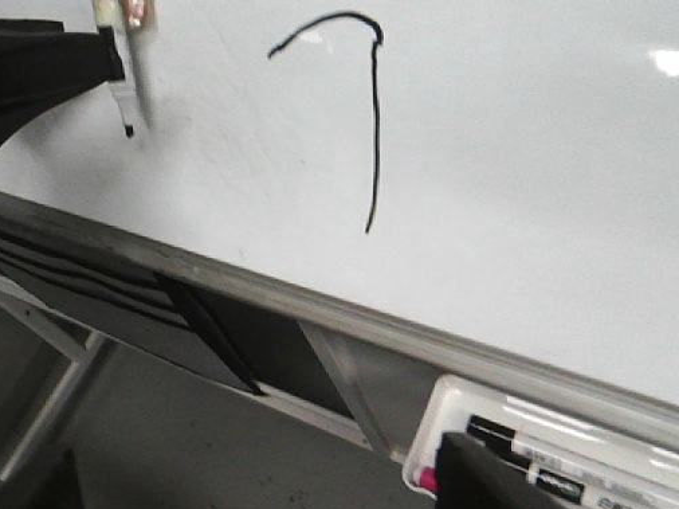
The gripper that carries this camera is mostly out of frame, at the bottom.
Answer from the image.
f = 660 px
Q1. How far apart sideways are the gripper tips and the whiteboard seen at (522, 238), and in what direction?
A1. 0.119 m to the right

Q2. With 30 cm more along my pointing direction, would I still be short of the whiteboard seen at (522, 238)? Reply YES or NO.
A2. NO

